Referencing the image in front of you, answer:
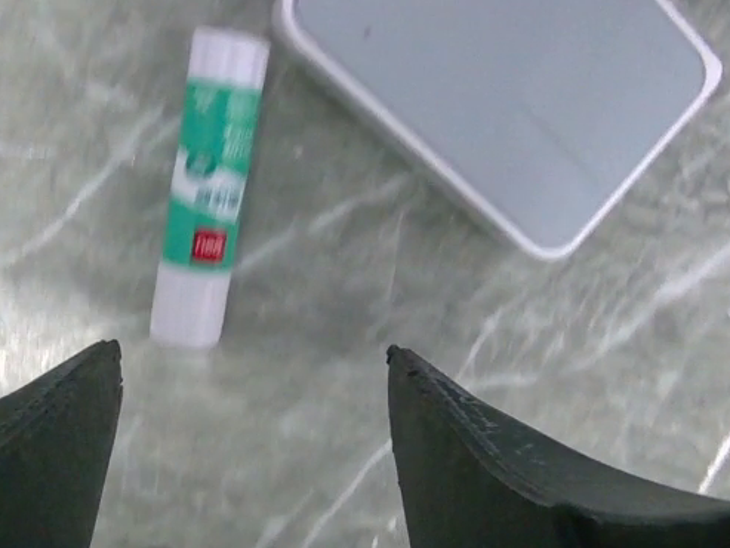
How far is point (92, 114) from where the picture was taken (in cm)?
16.3

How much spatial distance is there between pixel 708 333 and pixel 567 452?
0.545 ft

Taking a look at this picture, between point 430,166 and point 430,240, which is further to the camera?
point 430,240

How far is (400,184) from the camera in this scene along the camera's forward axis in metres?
0.190

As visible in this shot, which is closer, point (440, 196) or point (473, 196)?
point (473, 196)

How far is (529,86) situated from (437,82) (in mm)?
24

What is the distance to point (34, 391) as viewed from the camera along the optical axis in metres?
0.102

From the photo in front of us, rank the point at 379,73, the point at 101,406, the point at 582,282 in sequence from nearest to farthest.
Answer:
the point at 101,406 → the point at 379,73 → the point at 582,282

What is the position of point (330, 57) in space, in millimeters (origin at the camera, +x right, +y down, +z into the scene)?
(-9, -52, 154)

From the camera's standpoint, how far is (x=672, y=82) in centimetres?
17.9

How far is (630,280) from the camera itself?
0.219m

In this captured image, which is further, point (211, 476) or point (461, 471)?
point (211, 476)

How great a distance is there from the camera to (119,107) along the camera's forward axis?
0.538ft

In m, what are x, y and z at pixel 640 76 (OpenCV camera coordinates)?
(0.070, -0.051, 0.176)

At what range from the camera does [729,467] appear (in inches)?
9.87

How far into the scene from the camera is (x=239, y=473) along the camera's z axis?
20.1cm

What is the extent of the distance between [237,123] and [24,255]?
0.072 meters

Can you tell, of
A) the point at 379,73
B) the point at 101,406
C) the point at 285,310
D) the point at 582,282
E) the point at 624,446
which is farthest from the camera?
the point at 624,446

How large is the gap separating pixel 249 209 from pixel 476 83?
2.70 inches

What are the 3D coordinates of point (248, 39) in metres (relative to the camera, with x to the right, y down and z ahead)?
(-0.028, -0.057, 0.152)

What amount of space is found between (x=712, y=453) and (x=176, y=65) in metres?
0.227

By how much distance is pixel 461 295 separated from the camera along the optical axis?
0.204 m

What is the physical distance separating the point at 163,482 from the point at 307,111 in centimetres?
12.2
